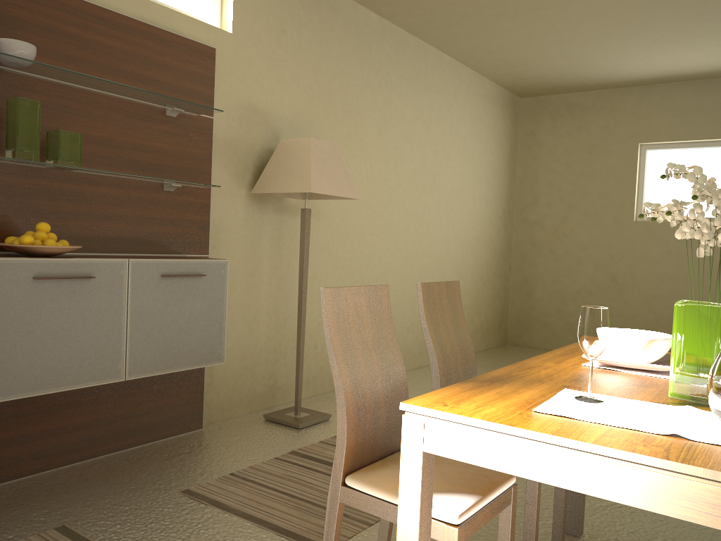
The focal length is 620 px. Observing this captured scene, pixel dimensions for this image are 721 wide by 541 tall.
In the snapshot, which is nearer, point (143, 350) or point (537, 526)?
point (537, 526)

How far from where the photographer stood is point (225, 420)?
394 cm

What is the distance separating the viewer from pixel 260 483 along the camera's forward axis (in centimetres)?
295

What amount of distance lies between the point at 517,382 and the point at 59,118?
242cm

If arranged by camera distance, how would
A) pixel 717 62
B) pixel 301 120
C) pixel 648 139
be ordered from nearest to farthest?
pixel 301 120 < pixel 717 62 < pixel 648 139

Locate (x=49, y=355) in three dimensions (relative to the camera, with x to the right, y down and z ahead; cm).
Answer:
(-130, 35, 260)

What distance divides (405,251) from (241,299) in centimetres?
201

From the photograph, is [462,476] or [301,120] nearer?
[462,476]

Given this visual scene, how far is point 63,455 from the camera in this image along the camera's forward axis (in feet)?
9.97

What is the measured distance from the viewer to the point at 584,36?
17.4 ft

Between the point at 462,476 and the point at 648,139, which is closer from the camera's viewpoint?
the point at 462,476

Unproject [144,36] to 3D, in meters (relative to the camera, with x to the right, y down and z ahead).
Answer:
(-1.13, -1.22, 3.26)

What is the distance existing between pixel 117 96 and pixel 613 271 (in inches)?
221

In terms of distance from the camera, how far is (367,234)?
5.09m

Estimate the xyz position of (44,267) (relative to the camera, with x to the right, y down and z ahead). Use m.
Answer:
(-1.30, -0.01, 2.56)

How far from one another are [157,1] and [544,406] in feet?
10.3

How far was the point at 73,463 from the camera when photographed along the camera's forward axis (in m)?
3.09

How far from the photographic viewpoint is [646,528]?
2654 millimetres

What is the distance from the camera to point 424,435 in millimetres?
1422

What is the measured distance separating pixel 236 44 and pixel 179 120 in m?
0.70

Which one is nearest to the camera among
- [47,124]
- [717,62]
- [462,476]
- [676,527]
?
[462,476]

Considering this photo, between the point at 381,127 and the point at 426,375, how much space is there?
2.21 m

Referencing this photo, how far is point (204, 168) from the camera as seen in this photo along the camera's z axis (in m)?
3.64
